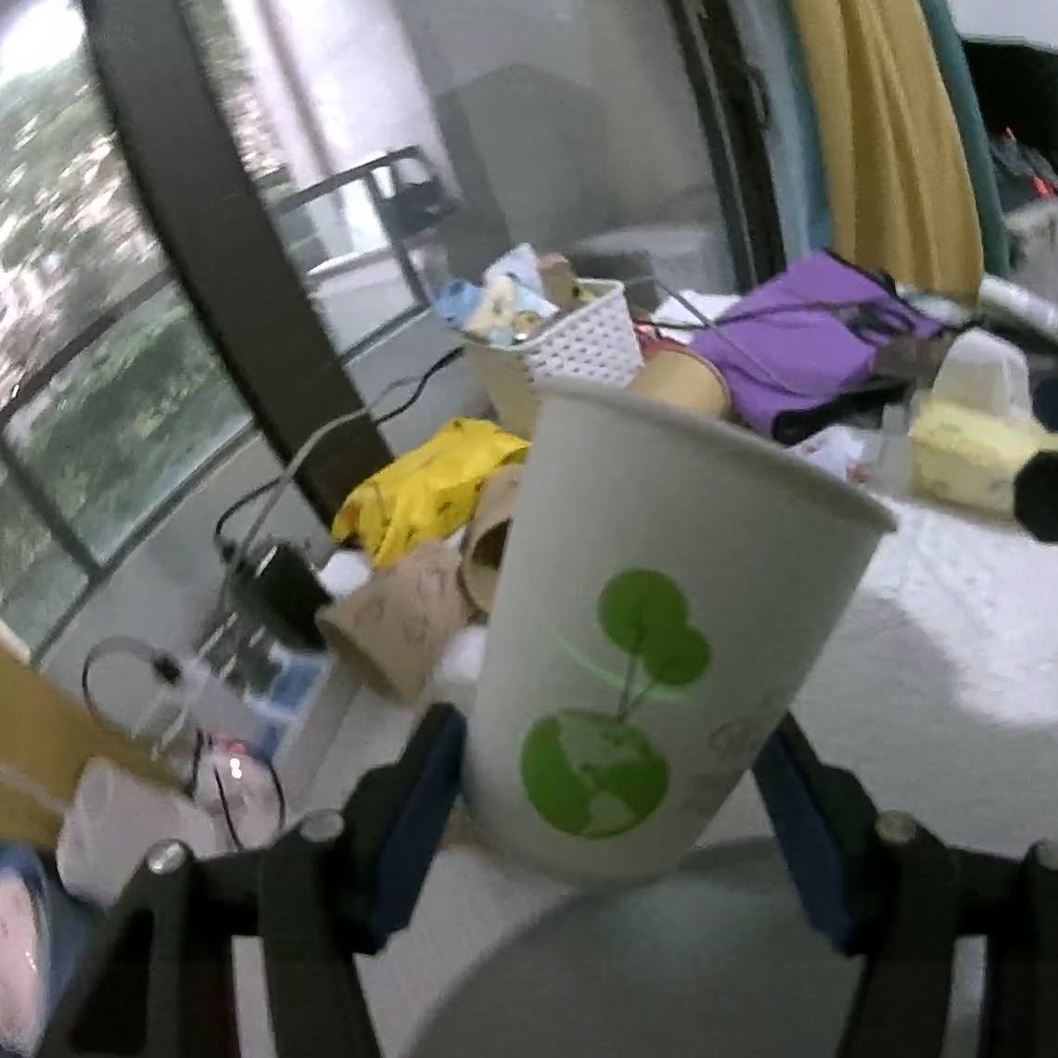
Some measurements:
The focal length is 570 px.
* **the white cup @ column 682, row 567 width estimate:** 52 millimeters.
